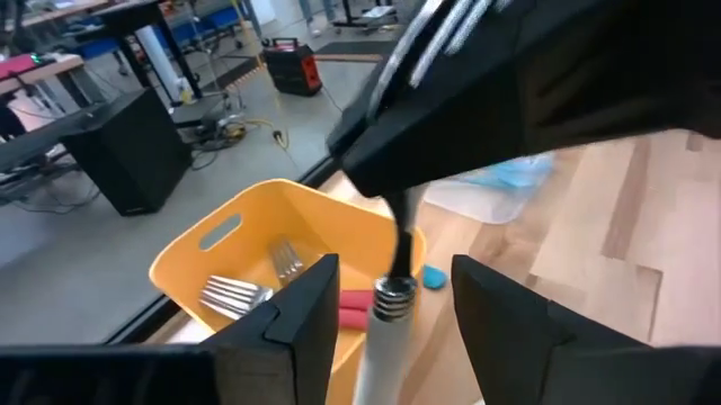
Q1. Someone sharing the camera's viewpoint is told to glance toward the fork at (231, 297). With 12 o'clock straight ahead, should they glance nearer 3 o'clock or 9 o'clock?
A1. 9 o'clock.

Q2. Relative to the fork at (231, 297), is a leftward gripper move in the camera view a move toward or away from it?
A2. Toward.

